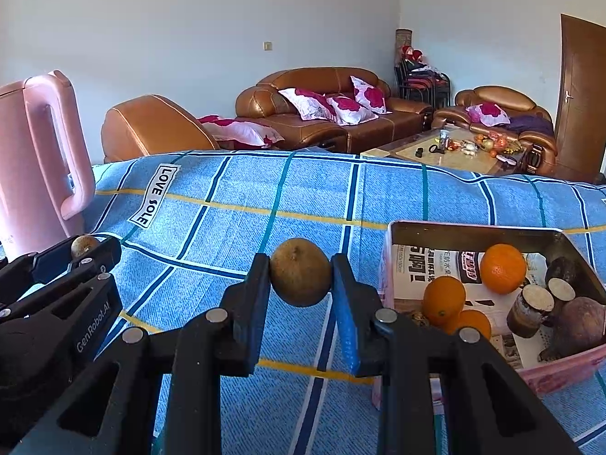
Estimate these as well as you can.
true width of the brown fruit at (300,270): 1 inch
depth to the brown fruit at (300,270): 4 inches
